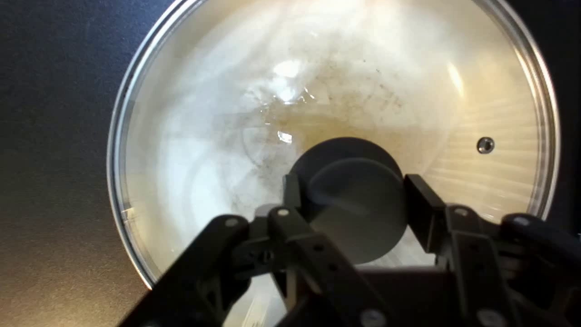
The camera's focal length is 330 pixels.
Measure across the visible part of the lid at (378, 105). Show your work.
True span ~ 25.7 cm
Edges: (108, 153), (548, 76)
Span in the image = sqrt((548 - 108)**2 + (153 - 76)**2) = 447 px
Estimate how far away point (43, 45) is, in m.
0.24
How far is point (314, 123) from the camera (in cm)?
25.9
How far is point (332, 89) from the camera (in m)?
0.25
